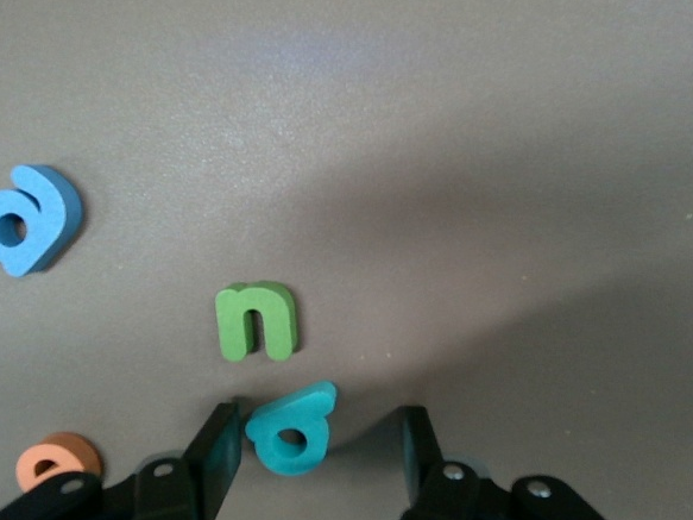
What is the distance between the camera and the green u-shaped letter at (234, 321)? Around 0.145 m.
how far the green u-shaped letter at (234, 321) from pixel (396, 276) approx 0.053 m
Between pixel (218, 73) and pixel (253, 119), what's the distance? I get 0.018 m.
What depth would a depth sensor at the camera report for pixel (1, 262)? Pixel (1, 262) sits about 0.146 m away.
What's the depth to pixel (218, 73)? About 0.142 m from the camera.
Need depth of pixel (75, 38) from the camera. Maybe 0.144 m.
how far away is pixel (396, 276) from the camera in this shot 0.146 m from the camera.
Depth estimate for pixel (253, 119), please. The camera is 0.143 m from pixel (253, 119).
